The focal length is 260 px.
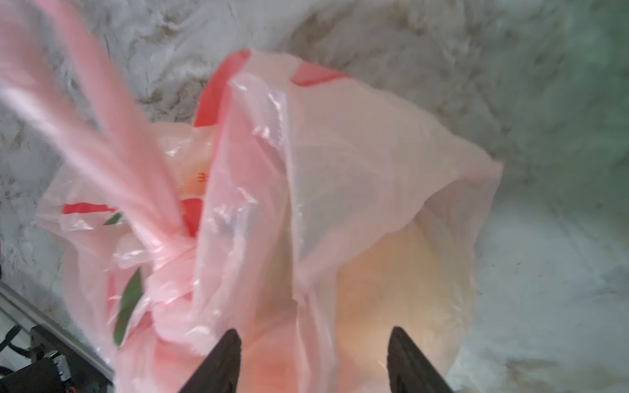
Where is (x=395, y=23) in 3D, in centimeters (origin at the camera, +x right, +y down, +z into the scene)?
(5.4, -10.7, 16.9)

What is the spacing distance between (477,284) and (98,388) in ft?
1.559

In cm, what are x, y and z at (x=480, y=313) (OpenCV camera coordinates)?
(10.3, 6.8, 16.2)

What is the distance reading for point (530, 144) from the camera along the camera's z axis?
0.475 feet

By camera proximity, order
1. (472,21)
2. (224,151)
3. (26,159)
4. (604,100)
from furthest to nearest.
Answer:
(26,159)
(472,21)
(604,100)
(224,151)

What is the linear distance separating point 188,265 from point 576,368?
0.688 ft

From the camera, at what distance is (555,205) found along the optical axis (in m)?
0.142

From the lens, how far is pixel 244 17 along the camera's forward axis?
21.9 centimetres

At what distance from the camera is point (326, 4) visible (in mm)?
188

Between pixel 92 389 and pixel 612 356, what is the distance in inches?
21.21

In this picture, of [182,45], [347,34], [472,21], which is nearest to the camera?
[472,21]

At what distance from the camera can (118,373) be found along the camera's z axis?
4.53 inches

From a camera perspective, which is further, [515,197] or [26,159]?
[26,159]

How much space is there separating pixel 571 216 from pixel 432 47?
119 millimetres

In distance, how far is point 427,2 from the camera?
0.528 ft

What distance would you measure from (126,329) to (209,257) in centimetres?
6.8

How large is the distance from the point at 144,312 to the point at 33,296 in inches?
20.61

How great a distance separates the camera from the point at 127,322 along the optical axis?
0.396ft

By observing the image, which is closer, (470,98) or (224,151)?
(224,151)

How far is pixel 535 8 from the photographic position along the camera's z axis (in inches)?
5.49

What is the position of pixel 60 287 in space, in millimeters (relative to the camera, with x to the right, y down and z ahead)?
(-387, 129, 395)

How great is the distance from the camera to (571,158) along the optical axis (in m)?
0.138
